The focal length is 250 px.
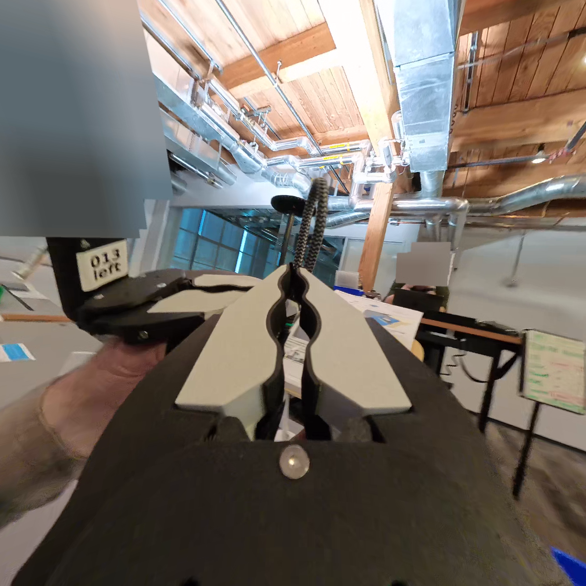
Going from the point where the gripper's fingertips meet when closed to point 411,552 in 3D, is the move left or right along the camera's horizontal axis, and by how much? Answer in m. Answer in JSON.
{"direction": "right", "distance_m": 0.018}

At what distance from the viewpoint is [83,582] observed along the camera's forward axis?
36mm

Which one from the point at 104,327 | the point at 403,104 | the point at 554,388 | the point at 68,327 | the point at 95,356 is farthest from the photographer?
the point at 403,104

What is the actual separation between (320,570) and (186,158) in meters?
4.30

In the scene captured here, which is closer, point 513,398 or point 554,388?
point 554,388

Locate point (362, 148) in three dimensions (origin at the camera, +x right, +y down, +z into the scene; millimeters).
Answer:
(814, -1704, 2894)

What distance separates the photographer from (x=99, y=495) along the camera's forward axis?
0.05 metres

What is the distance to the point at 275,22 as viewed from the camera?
2165mm

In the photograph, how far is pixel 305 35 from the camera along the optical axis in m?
2.18

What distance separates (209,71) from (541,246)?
487.7 cm

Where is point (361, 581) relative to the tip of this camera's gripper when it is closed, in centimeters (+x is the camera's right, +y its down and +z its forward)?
(1.0, 5.8, -11.6)

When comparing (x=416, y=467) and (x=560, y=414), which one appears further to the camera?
(x=560, y=414)

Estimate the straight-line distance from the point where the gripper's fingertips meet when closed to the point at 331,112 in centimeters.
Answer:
366.0

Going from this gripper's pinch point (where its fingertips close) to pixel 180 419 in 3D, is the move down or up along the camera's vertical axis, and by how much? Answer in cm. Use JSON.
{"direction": "down", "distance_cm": 4.6}

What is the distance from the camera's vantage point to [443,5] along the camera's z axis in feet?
3.72

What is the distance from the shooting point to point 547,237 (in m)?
3.56

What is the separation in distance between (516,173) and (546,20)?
6.382 ft

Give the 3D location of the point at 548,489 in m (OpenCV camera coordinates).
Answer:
(2.256, 1.734, 2.167)

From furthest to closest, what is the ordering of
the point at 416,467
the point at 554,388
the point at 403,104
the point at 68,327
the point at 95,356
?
the point at 403,104 → the point at 68,327 → the point at 554,388 → the point at 95,356 → the point at 416,467

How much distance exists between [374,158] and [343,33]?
52.43 inches

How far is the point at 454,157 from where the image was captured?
3274mm

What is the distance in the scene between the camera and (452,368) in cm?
378.1

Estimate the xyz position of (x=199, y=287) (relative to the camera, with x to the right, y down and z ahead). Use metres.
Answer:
(-0.069, -0.004, 0.183)

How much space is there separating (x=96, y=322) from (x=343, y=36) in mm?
2319

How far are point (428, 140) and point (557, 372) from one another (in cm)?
181.2

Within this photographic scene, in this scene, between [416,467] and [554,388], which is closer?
[416,467]

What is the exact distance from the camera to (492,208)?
297.1cm
